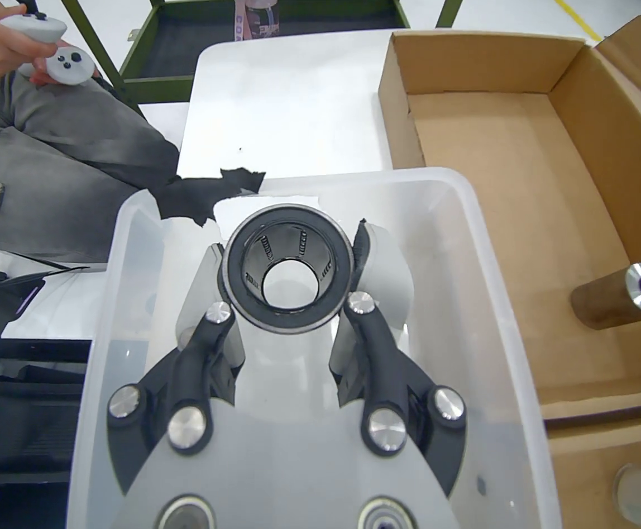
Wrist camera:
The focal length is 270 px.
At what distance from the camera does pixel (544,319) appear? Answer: 21.9 cm
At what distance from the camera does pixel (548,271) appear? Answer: 23.2 cm
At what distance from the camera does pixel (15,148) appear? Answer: 33.4 cm
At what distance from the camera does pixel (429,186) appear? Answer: 15.4 cm
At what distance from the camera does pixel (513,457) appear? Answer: 11.6 cm
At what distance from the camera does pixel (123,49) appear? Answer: 120.5 cm
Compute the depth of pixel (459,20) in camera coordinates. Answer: 138.3 cm
